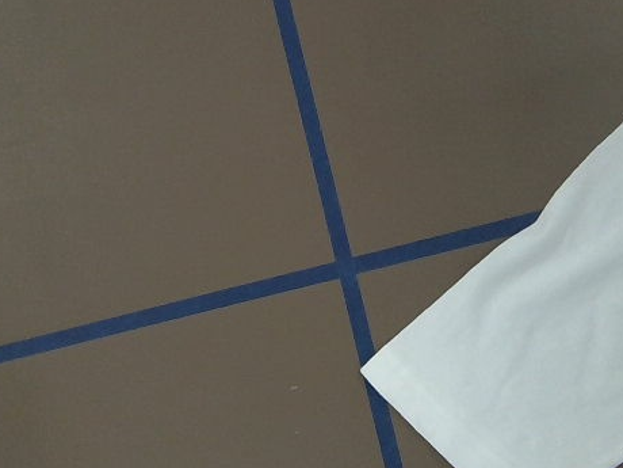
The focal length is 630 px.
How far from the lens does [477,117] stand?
1.202 feet

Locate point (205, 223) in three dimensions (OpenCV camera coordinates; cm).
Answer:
(-6.3, -0.6, 37.6)

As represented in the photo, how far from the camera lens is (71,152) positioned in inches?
15.30

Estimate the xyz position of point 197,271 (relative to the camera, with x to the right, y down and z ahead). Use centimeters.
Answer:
(-6.7, 2.3, 37.3)

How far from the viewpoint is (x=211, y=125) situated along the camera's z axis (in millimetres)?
382

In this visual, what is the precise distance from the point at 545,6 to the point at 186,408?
0.31 metres

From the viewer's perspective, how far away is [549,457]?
0.34 m

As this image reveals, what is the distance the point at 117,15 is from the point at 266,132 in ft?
0.39

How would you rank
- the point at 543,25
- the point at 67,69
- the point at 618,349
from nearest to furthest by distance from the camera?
the point at 618,349
the point at 543,25
the point at 67,69

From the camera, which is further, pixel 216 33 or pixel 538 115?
pixel 216 33

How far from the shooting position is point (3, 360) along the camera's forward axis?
14.92 inches

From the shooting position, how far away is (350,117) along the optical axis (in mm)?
374

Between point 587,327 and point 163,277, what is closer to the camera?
point 587,327

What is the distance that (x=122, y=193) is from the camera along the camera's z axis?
383 mm

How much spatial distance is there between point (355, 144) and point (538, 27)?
0.12 m

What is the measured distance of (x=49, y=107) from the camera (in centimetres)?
39.3

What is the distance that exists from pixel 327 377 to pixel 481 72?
0.20 meters

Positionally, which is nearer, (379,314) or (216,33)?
(379,314)

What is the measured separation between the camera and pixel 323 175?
14.64 inches

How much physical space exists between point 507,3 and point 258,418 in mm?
281

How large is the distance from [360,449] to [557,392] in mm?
115

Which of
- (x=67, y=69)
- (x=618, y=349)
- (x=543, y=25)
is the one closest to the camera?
(x=618, y=349)

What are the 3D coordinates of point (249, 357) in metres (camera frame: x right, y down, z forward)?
(-0.036, 0.072, 0.364)
